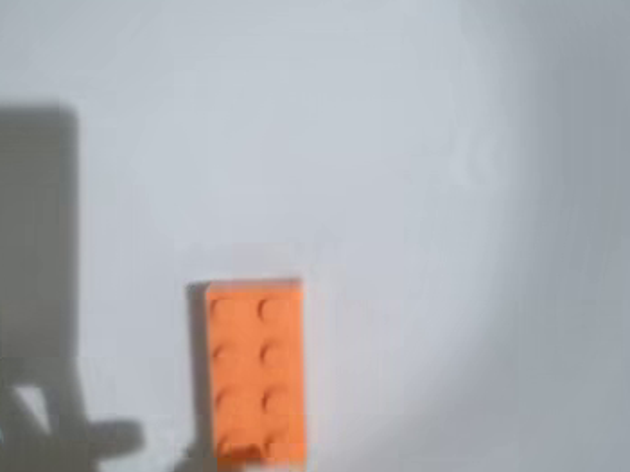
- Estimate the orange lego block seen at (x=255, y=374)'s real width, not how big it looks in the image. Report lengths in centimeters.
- 1.8 cm
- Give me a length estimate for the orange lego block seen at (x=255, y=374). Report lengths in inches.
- 1.4 in
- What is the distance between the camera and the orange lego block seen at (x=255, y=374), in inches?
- 4.6 in
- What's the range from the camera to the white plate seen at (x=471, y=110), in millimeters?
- 121 mm
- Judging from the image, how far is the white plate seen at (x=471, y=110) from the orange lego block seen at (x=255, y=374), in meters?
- 0.066 m
